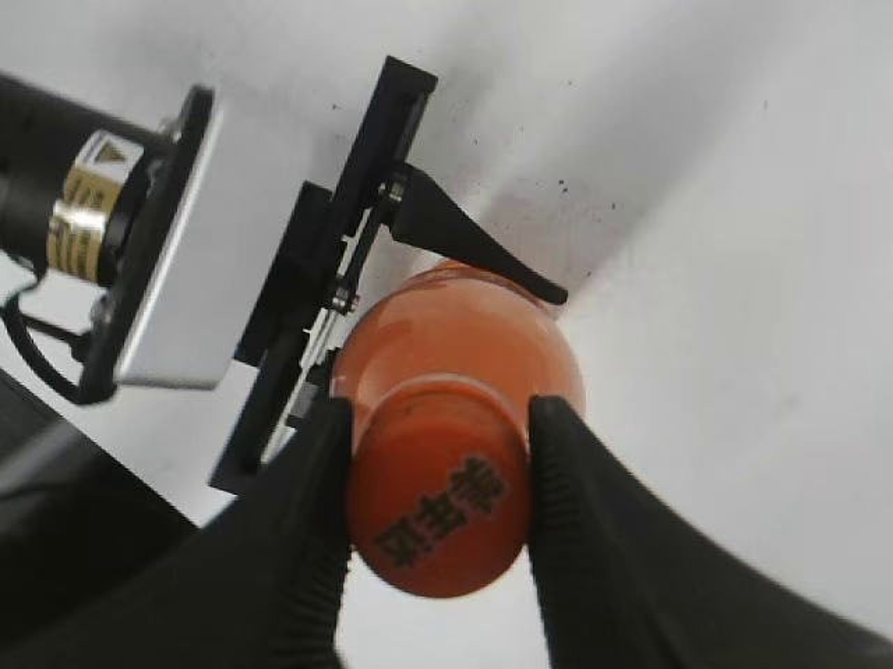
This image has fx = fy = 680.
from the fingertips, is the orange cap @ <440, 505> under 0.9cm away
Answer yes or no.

No

